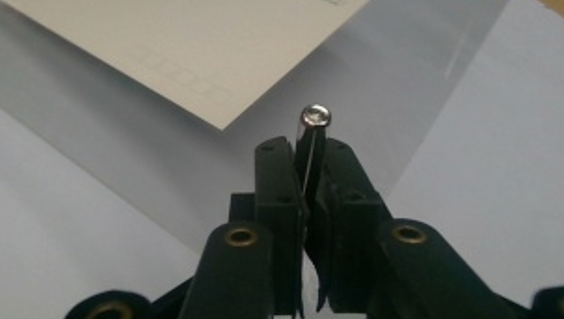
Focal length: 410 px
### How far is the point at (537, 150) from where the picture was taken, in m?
I'd estimate 0.234 m.

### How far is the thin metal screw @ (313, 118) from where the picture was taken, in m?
I'd estimate 0.093 m.

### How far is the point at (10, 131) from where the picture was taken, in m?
I'd estimate 0.185 m.

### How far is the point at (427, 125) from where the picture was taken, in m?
I'd estimate 0.230 m.

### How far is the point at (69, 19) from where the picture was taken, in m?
I'd estimate 0.205 m.

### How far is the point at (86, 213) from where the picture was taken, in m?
I'd estimate 0.170 m.

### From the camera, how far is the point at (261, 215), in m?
That's 0.077 m.

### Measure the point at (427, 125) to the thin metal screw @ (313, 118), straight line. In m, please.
Approximately 0.156 m.

